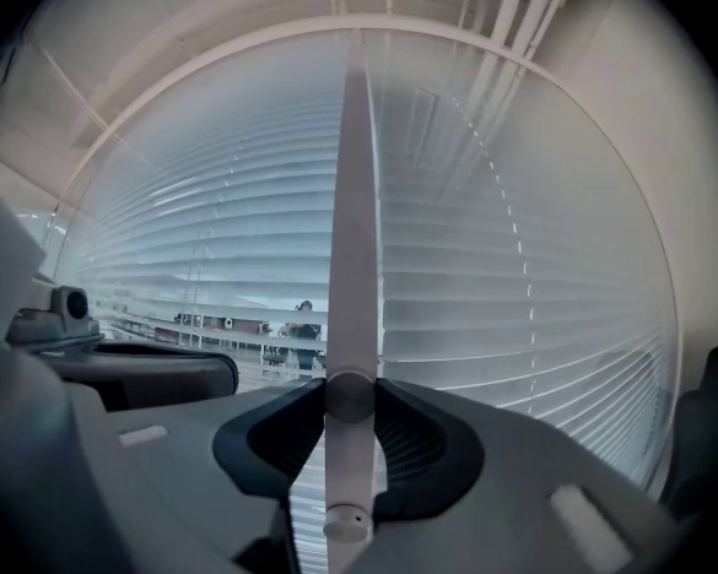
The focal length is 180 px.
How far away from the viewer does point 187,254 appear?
17.4 centimetres

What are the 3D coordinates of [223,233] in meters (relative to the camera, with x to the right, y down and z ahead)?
(-0.155, -0.062, 0.179)

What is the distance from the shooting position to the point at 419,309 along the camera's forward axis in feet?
0.534

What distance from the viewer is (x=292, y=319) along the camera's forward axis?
16.2cm

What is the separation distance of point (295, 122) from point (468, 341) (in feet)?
1.229

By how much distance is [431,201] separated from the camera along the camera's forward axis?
0.623 ft

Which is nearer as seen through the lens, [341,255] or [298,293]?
[341,255]

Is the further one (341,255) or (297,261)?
(297,261)

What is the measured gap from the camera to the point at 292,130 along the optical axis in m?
0.218

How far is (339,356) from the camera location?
0.109m

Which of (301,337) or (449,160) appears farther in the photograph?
(449,160)

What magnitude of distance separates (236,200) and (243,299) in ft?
0.424

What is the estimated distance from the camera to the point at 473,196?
0.194m

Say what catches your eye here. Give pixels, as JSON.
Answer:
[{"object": "white tilt wand", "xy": [354, 222]}]

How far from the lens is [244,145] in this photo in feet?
0.705

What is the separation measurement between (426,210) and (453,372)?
0.538 feet

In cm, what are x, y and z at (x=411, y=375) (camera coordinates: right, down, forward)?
(4.7, 7.8, 15.2)

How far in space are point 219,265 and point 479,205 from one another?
306 mm
